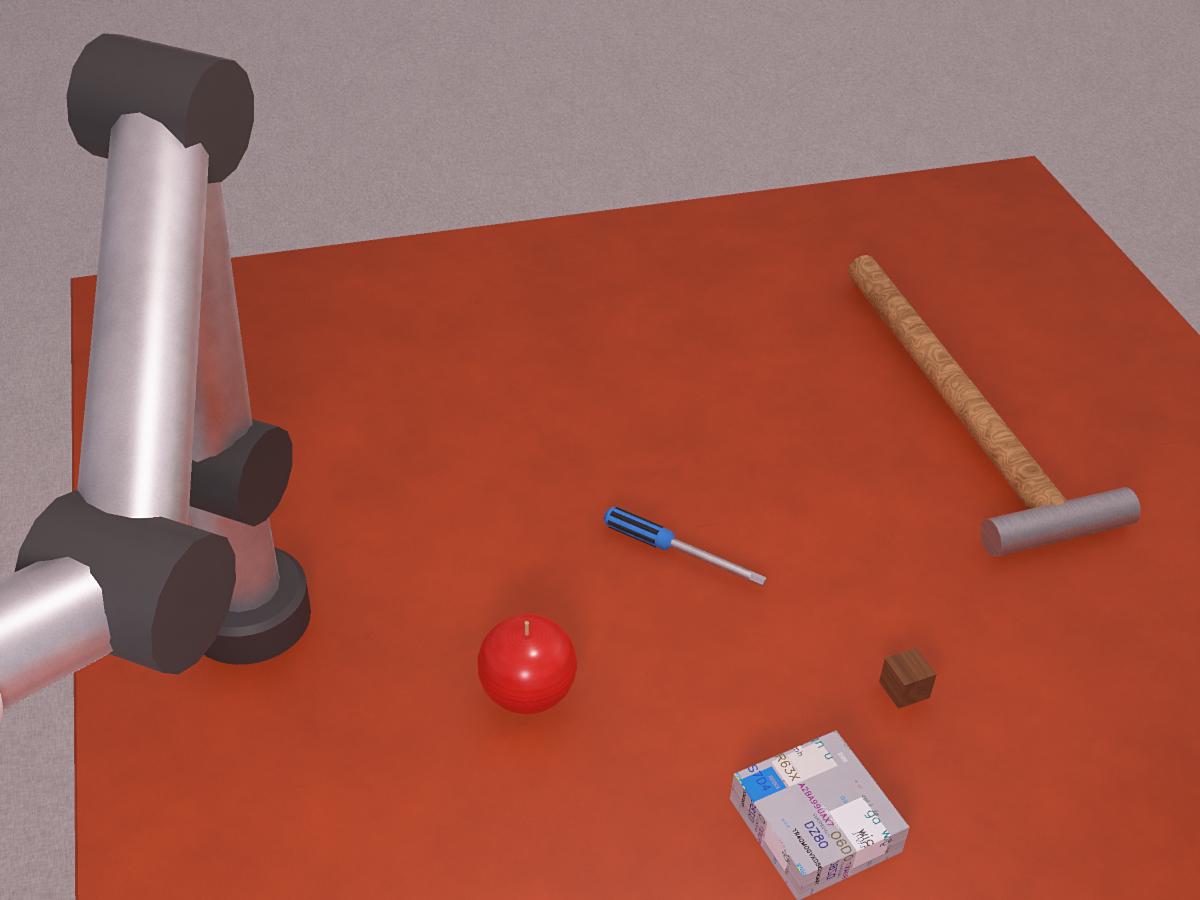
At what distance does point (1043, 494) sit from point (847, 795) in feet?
0.996

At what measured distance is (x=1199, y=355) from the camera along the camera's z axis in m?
1.174

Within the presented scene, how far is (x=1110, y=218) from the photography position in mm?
2968

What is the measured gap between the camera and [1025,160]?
1390mm

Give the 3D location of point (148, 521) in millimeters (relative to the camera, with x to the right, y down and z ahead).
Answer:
(-182, 29, 585)

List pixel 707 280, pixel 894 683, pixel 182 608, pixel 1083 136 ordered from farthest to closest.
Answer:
1. pixel 1083 136
2. pixel 707 280
3. pixel 894 683
4. pixel 182 608

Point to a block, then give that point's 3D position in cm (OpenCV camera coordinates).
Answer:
(907, 678), at (18.9, 14.0, 89.2)

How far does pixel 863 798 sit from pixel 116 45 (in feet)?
1.831

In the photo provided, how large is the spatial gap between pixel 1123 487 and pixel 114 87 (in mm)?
714

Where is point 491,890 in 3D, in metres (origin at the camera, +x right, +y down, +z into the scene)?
(-0.060, 0.243, 0.803)

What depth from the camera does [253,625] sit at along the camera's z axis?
2.931 feet

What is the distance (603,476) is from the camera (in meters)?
1.051

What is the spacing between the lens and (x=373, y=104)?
3.226 m

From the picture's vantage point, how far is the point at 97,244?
9.193 feet

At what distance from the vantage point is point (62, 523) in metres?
0.580

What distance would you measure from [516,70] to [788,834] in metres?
2.793

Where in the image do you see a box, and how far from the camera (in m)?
[818,814], 0.813 m

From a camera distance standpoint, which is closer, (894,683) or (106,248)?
(106,248)

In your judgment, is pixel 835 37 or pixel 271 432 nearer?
pixel 271 432
